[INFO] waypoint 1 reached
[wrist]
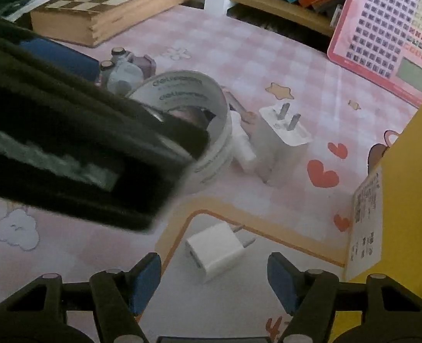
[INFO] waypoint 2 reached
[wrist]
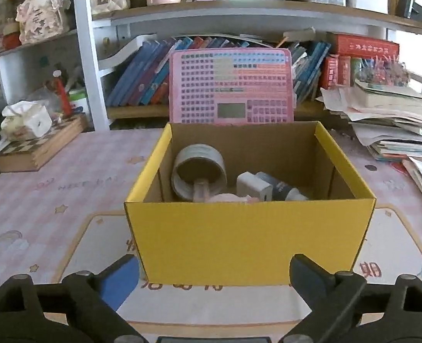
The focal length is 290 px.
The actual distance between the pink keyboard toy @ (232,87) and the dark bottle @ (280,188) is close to 37.7 cm.
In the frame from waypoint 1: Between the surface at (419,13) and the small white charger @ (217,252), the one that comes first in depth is the small white charger @ (217,252).
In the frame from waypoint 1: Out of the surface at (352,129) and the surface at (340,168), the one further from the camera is the surface at (352,129).
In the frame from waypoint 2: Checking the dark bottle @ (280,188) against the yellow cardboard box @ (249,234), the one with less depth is the yellow cardboard box.
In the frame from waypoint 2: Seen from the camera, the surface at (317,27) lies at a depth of 78.5 cm.
